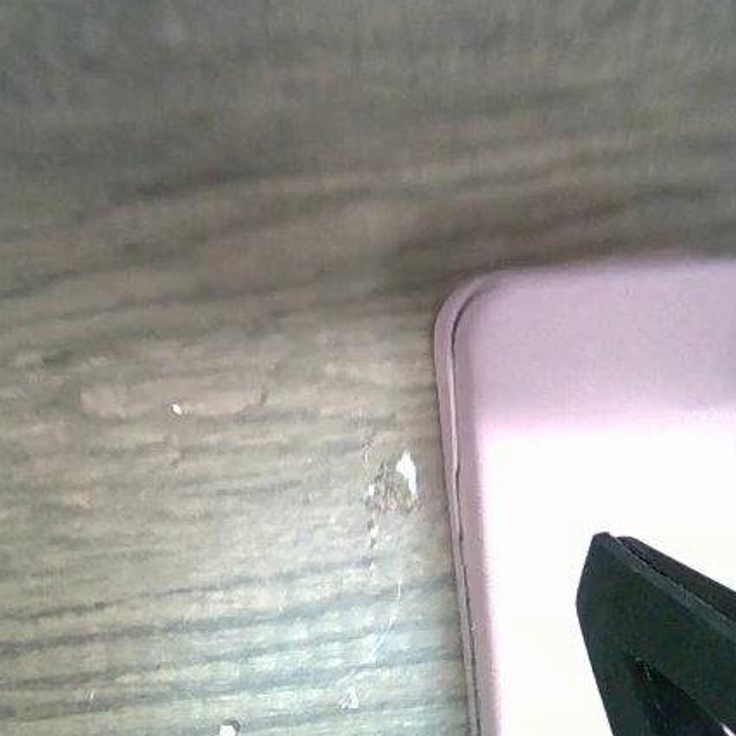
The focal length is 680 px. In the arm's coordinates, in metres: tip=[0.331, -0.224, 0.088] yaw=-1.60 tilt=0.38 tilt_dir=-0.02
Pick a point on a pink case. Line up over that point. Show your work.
Pink case: at (622, 397)
Spot straight below the gripper: (275, 452)
Offset right in the picture ≈ 0.074 m
Offset up in the picture ≈ 0.018 m
Picture right, in the arm's axes = (cos(yaw), sin(yaw)) = (cos(-1.60), sin(-1.60)) = (-0.029, -1.000)
Picture up, in the arm's axes = (-sin(yaw), cos(yaw)) = (1.000, -0.029)
Move = offset right · picture right + offset up · picture up = 0.074 · (-0.029, -1.000) + 0.018 · (1.000, -0.029) = (0.016, -0.075) m
Goal = tip + move = (0.331, -0.224) + (0.016, -0.075) = (0.347, -0.299) m
Length of the move = √(0.016² + (-0.075)²) = 0.077 m
Lined up to begin with (within 0.02 m)? 0.077 ≥ 0.02, so no
